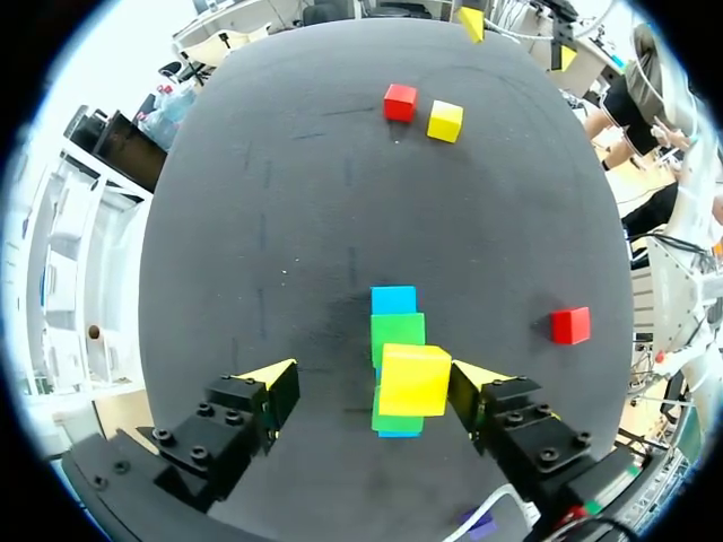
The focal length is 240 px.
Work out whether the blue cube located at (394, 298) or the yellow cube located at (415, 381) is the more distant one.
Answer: the blue cube
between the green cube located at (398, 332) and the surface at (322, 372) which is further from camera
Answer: the surface at (322, 372)
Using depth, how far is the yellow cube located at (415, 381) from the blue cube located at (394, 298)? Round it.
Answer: 7cm
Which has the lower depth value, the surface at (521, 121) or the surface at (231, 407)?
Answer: the surface at (231, 407)
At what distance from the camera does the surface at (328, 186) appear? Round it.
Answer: 21cm
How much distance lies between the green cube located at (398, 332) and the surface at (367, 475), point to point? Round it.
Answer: 16cm
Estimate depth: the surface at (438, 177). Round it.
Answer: 21cm
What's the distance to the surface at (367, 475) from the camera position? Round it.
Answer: 17cm
